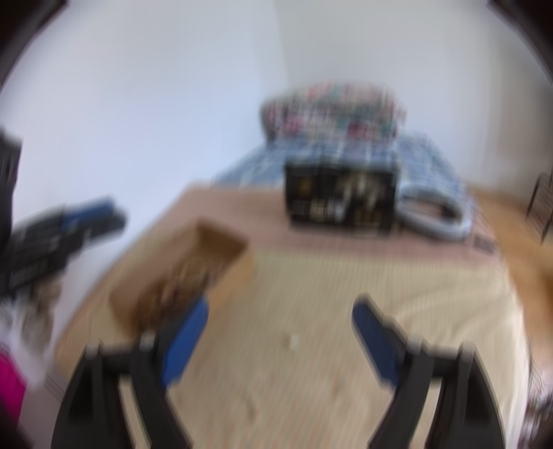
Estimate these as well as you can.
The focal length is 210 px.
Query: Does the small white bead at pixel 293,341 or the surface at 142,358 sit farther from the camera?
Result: Of the small white bead at pixel 293,341 and the surface at 142,358, the one sitting further away is the small white bead at pixel 293,341.
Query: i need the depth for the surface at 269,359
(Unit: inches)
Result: The z-distance from the camera to the surface at 269,359 is 10.2 inches.
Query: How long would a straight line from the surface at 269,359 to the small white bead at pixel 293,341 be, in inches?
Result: From the surface at 269,359 to the small white bead at pixel 293,341 it is 1.6 inches.
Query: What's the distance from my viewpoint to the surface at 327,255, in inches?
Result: As far as I can tell, the surface at 327,255 is 15.4 inches from the camera.
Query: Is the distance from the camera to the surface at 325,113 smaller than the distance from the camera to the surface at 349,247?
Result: nope
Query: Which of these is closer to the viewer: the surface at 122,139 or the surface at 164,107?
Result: Comparing the surface at 122,139 and the surface at 164,107, the smaller distance from the camera belongs to the surface at 122,139.
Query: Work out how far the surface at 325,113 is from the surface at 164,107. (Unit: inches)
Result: Measured point to point, the surface at 325,113 and the surface at 164,107 are 31.0 inches apart.
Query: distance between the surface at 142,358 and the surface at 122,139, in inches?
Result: A straight line from the surface at 142,358 to the surface at 122,139 would be 24.8 inches long.
